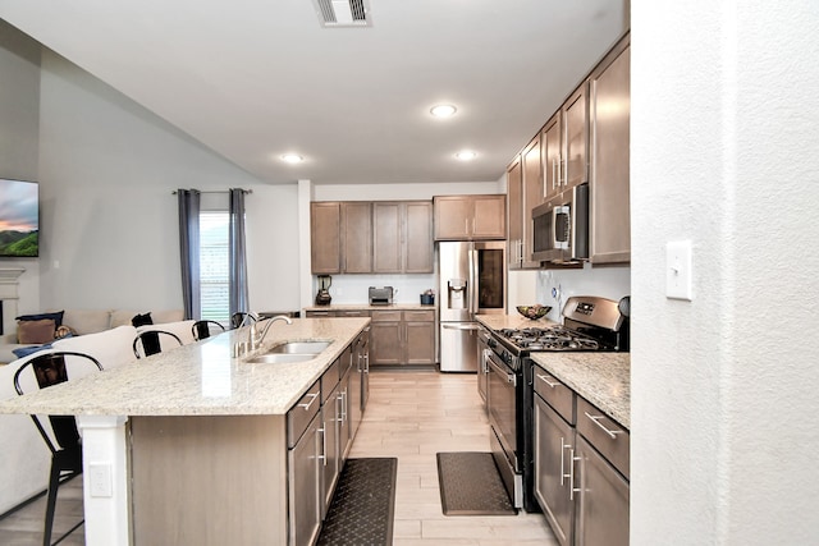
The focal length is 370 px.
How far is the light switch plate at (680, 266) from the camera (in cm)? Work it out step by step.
Edges: (679, 241), (679, 300)
True size ≈ 12.4 cm
Size in the image = 300 - 241 = 59 px
Depth = focal length × true size / size in the image = 370 × 12.4 / 59 = 77.8 cm
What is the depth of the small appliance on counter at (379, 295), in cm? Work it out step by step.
Edges: (368, 295), (393, 295)
True size ≈ 37.1 cm
Size in the image = 393 - 368 = 25 px
Depth = focal length × true size / size in the image = 370 × 37.1 / 25 = 549.1 cm
